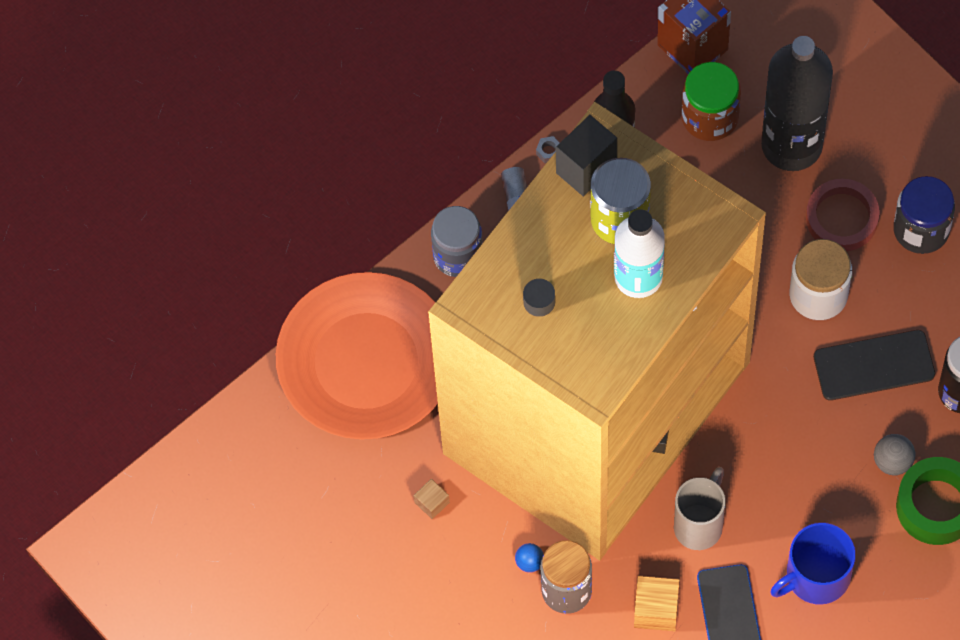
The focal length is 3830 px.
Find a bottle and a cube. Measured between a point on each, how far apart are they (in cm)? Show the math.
Bottle: at (796, 105), depth ≈ 522.4 cm
Cube: at (656, 603), depth ≈ 512.8 cm
Gap in the image plane ≈ 70.0 cm
Depth gap = 522.4 - 512.8 = 9.6 cm
Straight-line distance = √(gap in the image plane² + depth gap²) = √(70.0² + 9.6²) = 70.7 cm
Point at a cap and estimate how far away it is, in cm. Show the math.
Location: (539, 297)
Edge pixels: (539, 278), (539, 316)
Size in the image = 316 - 278 = 38 px
Actual size ≈ 4.8 cm
Depth = focal length · actual size / size in the image = 3830 · 4.8 / 38 = 483.8 cm
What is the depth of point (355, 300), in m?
5.355
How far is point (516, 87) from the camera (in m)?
6.211
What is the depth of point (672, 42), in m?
5.446
